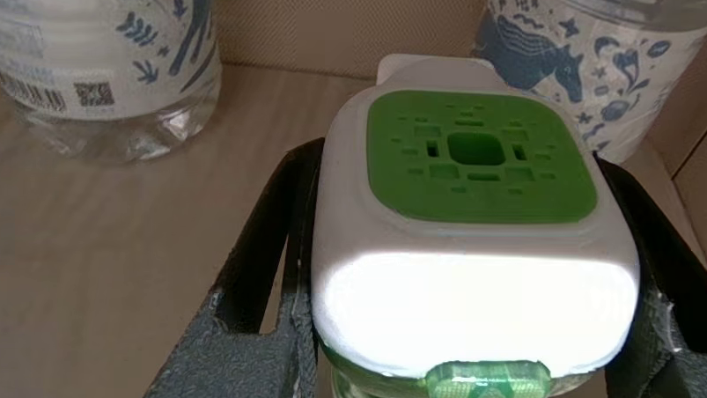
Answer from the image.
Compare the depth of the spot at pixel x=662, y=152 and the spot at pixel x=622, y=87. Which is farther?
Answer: The spot at pixel x=662, y=152, it's more distant.
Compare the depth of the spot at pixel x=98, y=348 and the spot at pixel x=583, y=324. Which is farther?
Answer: The spot at pixel x=98, y=348, it's more distant.
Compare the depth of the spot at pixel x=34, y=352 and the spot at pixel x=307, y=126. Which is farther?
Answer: The spot at pixel x=307, y=126, it's more distant.
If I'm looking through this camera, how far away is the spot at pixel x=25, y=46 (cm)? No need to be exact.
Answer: Its depth is about 17 centimeters.
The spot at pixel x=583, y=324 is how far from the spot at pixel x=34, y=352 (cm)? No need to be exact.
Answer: approx 14 centimeters
